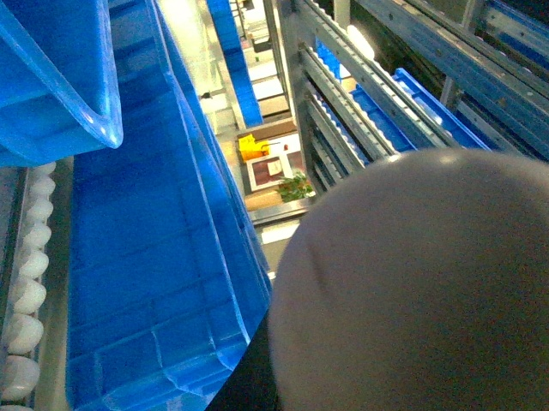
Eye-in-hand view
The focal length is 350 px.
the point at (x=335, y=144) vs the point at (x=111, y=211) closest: the point at (x=111, y=211)
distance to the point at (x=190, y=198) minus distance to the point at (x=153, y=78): -14.9 centimetres
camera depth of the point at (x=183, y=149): 45.4 centimetres
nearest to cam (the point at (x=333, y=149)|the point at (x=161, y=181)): the point at (x=161, y=181)
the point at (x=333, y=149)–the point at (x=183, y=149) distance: 79.0 centimetres
